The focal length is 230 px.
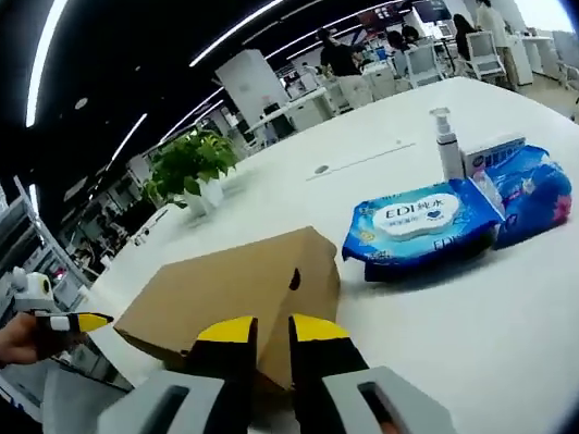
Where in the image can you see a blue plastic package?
(532, 194)

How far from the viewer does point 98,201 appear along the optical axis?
463.3cm

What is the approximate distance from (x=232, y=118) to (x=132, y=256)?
5.536 metres

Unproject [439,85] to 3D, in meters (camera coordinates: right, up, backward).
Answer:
(0.640, 0.545, -0.691)

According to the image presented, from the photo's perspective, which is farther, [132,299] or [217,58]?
[217,58]

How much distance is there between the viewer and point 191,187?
2.167 feet

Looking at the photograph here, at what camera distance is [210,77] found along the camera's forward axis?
502.2cm

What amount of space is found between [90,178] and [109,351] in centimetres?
651.5

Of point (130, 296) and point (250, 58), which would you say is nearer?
point (130, 296)

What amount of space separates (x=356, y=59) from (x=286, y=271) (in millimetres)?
2832

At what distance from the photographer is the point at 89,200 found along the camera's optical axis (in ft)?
14.569

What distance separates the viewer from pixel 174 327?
0.193 m

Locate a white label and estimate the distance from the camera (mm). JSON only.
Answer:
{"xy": [418, 226], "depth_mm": 212}

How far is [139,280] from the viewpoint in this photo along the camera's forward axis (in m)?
0.658

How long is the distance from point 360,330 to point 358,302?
3.5 cm

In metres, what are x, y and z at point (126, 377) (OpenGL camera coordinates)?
(-0.308, -0.318, -0.276)

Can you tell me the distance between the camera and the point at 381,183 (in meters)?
0.393

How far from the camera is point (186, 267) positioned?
29.9 centimetres

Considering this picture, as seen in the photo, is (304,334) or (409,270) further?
(409,270)
